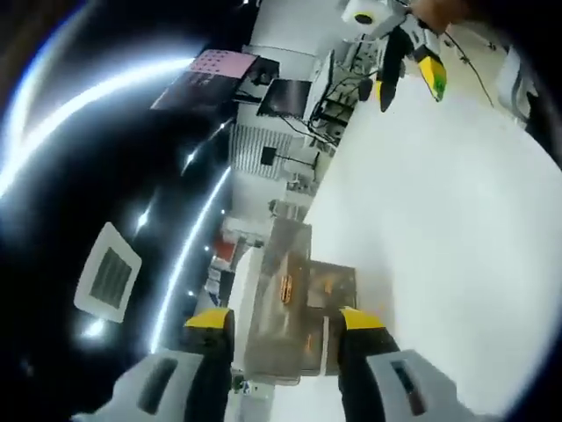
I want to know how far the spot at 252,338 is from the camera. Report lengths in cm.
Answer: 16.9
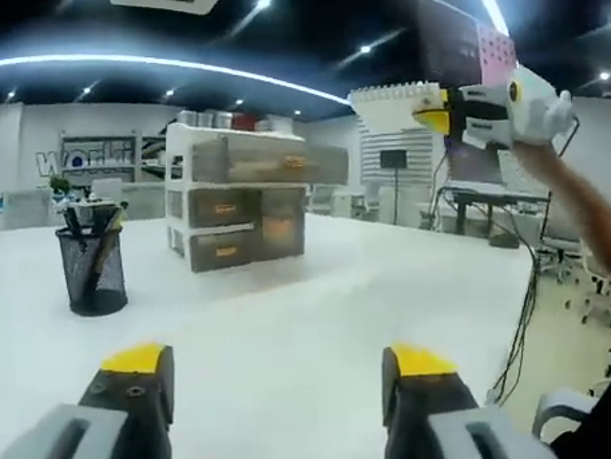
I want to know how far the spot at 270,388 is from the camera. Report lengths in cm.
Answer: 18.5
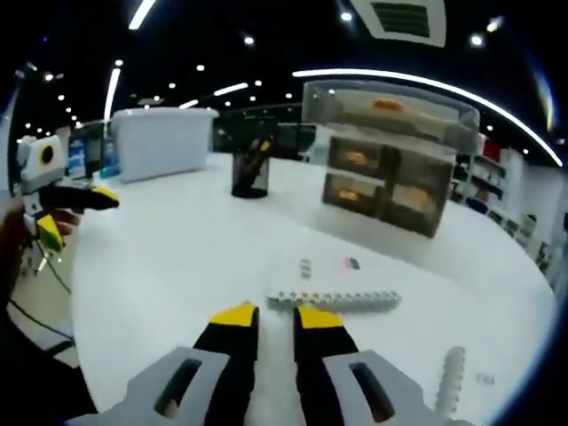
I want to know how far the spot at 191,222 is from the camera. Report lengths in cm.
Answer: 25.7
